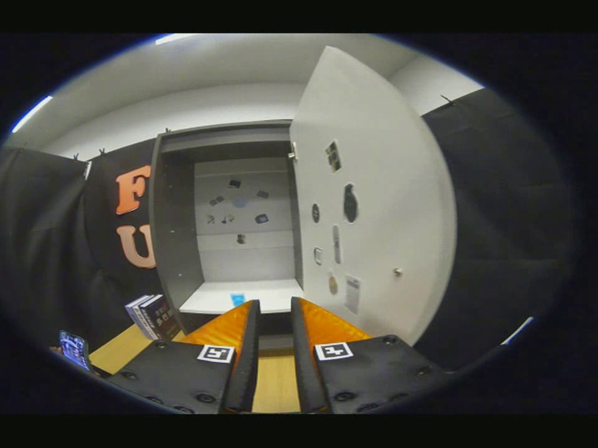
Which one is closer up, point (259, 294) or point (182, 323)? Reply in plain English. When point (259, 294) and point (182, 323) are compared by distance to the camera, the closer is point (182, 323).
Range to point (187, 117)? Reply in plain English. The estimated depth of point (187, 117) from the camera is 102.1 centimeters.
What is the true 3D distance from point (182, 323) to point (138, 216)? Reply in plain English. The segment joining point (182, 323) and point (138, 216) has a length of 69.8 centimeters.
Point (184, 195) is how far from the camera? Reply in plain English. From the viewpoint of this photo, point (184, 195) is 62.6 centimeters away.
